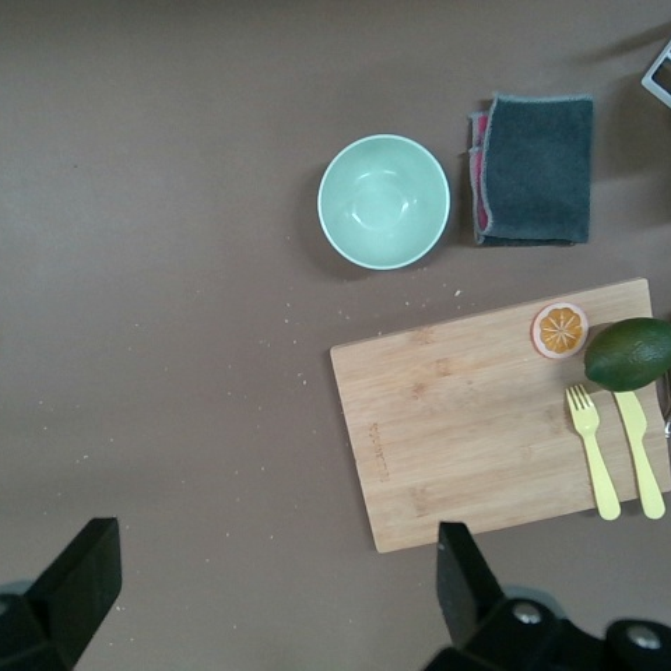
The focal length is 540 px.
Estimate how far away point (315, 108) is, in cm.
52.7
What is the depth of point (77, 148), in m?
0.54
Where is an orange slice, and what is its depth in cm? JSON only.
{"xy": [559, 329], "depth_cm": 54.4}
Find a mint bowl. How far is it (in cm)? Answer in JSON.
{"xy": [382, 189], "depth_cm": 52.4}
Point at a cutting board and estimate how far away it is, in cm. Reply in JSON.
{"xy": [463, 436], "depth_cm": 57.0}
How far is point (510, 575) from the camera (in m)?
0.61
